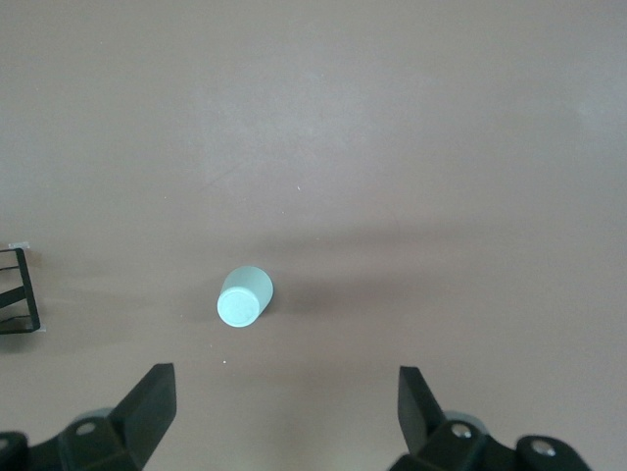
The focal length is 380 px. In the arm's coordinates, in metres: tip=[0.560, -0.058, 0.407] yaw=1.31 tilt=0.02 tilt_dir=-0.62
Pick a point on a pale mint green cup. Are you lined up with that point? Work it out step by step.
Pale mint green cup: pixel (243, 297)
Going straight down, the gripper lands at: (308, 239)
Gap right in the picture ≈ -0.084 m
Gap up in the picture ≈ -0.064 m
Picture right, in the arm's axes = (cos(yaw), sin(yaw)) = (cos(1.31), sin(1.31)) = (0.258, 0.966)
Picture up, in the arm's axes = (-sin(yaw), cos(yaw)) = (-0.966, 0.258)
Move = gap right × picture right + gap up × picture up = -0.084 × (0.258, 0.966) + (-0.064) × (-0.966, 0.258) = (0.040, -0.098) m
New position = tip + move = (0.560, -0.058) + (0.040, -0.098) = (0.600, -0.156) m
Length of the move = √(0.040² + (-0.098)²) = 0.106 m
Lined up (within 0.02 m)? 0.106 ≥ 0.02, so no
